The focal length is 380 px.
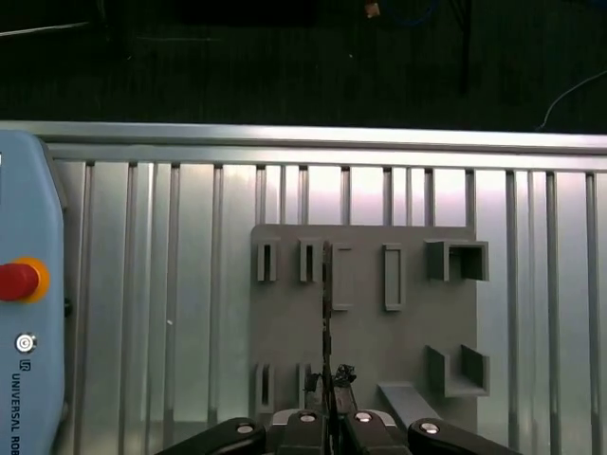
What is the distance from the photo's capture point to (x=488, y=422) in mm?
345

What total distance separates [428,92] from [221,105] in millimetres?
649

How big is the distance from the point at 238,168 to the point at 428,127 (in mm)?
977

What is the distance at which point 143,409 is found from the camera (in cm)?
33.7

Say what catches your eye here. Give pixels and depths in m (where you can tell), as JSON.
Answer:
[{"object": "red button", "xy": [18, 282], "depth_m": 0.278}, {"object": "grey fixture plate", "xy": [408, 332], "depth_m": 0.340}, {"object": "ram", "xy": [326, 312]}]

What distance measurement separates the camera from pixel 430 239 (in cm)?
34.5

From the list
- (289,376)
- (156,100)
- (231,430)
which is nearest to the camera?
(231,430)

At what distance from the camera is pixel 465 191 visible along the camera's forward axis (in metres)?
0.355

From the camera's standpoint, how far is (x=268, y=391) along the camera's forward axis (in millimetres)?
312

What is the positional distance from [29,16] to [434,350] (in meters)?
1.490

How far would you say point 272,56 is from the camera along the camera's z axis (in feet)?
3.836

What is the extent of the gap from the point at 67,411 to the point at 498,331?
1.310ft

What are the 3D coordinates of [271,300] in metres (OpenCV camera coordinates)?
(-0.027, 0.061, 0.339)

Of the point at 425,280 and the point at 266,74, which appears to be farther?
the point at 266,74

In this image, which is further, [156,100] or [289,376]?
[156,100]

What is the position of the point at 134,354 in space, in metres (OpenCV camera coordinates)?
(-0.152, 0.111, 0.338)

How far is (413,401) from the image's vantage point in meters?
0.301

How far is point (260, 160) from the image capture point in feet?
1.146
